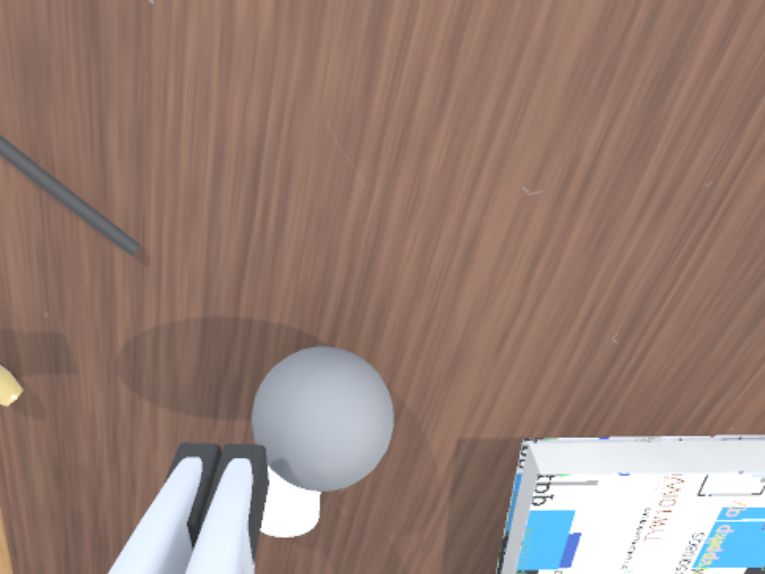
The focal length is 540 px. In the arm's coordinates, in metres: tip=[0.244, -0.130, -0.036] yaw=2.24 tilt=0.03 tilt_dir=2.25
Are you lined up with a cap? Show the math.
Cap: at (289, 508)
Where the gripper would land: (251, 358)
Error right in the image ≈ 0.011 m
Error up in the image ≈ -0.056 m
Image right, in the arm's axes = (cos(yaw), sin(yaw)) = (cos(2.24), sin(2.24)) = (-0.620, 0.784)
Image up, in the arm's axes = (-sin(yaw), cos(yaw)) = (-0.784, -0.620)
Move = error right * image right + error up * image up = 0.011 * (-0.620, 0.784) + (-0.056) * (-0.784, -0.620) = (0.037, 0.043) m
Goal = tip + move = (0.244, -0.130) + (0.037, 0.043) = (0.281, -0.087) m
Distance to move = sqrt(0.037^2 + 0.043^2) = 0.057 m
Lined up (within 0.02 m)? 0.057 >= 0.02, so no
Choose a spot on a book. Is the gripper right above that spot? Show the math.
Book: at (677, 558)
Where the gripper would land: (251, 358)
Error right in the image ≈ 0.158 m
Error up in the image ≈ -0.082 m
Image right, in the arm's axes = (cos(yaw), sin(yaw)) = (cos(2.24), sin(2.24)) = (-0.620, 0.784)
Image up, in the arm's axes = (-sin(yaw), cos(yaw)) = (-0.784, -0.620)
Move = error right * image right + error up * image up = 0.158 * (-0.620, 0.784) + (-0.082) * (-0.784, -0.620) = (-0.034, 0.175) m
Goal = tip + move = (0.244, -0.130) + (-0.034, 0.175) = (0.210, 0.045) m
Distance to move = sqrt((-0.034)^2 + 0.175^2) = 0.178 m
Lined up (within 0.02 m)? 0.178 >= 0.02, so no
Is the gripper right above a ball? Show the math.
Ball: at (322, 419)
Where the gripper would land: (251, 358)
Error right in the image ≈ 0.025 m
Error up in the image ≈ 0.008 m (as if seen from straight overhead; perspective puts the point's pixel below the landing spot)
Image right, in the arm's axes = (cos(yaw), sin(yaw)) = (cos(2.24), sin(2.24)) = (-0.620, 0.784)
Image up, in the arm's axes = (-sin(yaw), cos(yaw)) = (-0.784, -0.620)
Move = error right * image right + error up * image up = 0.025 * (-0.620, 0.784) + 0.008 * (-0.784, -0.620) = (-0.022, 0.015) m
Goal = tip + move = (0.244, -0.130) + (-0.022, 0.015) = (0.222, -0.115) m
Distance to move = sqrt((-0.022)^2 + 0.015^2) = 0.027 m
Lined up (within 0.02 m)? 0.027 >= 0.02, so no
